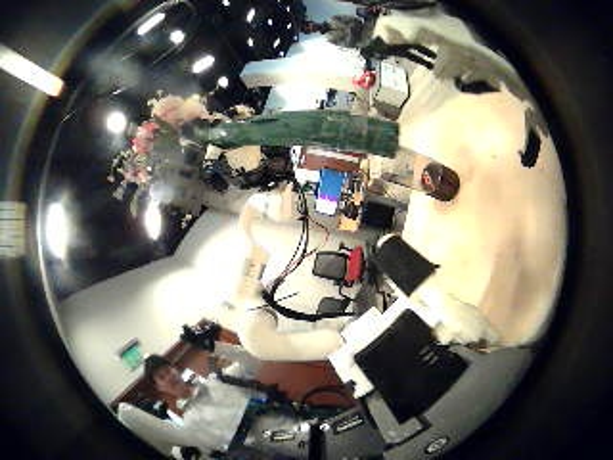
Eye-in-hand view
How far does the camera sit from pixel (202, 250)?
86.3 inches
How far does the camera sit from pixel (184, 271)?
71.7 inches
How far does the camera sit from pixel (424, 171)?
12.5 inches
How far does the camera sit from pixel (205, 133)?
6.6 inches
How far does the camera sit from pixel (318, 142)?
5.0 inches
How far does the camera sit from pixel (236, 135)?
6.1 inches
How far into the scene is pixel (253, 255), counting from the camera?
15.0 inches
